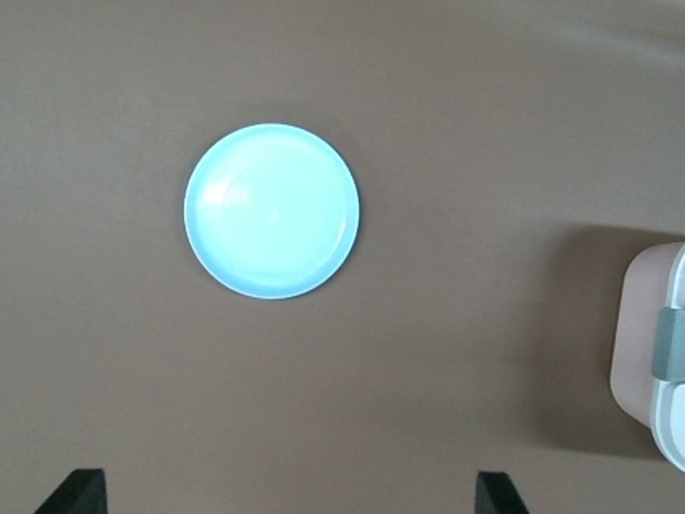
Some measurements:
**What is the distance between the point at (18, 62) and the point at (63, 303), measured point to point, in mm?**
262

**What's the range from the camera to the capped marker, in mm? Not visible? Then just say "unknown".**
unknown

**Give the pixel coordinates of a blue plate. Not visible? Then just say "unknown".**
(272, 210)

